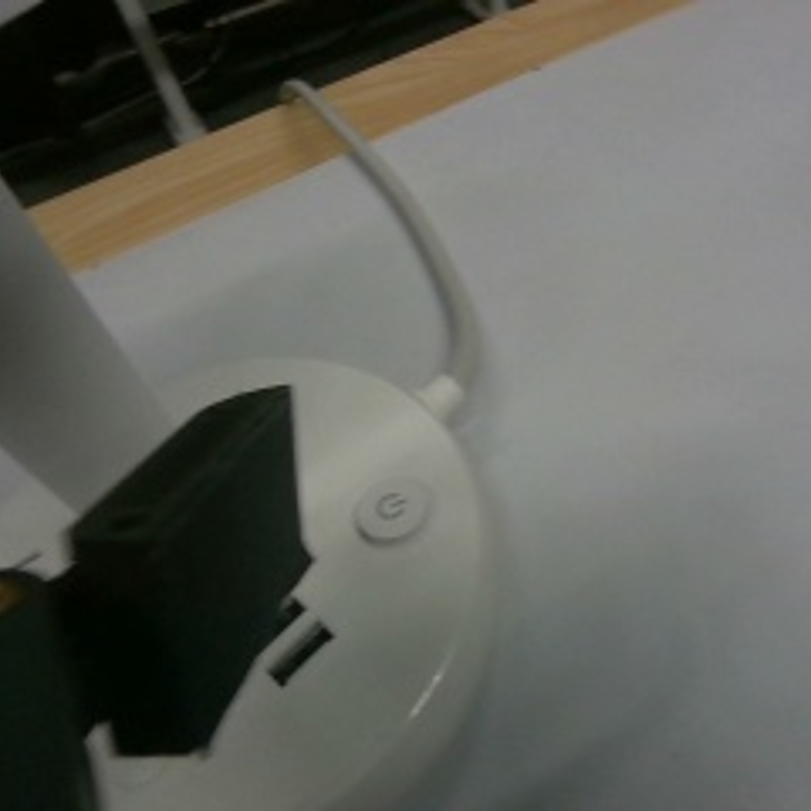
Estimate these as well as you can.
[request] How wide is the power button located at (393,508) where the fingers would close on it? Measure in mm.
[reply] Roughly 15 mm
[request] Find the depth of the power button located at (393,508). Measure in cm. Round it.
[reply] Roughly 16 cm
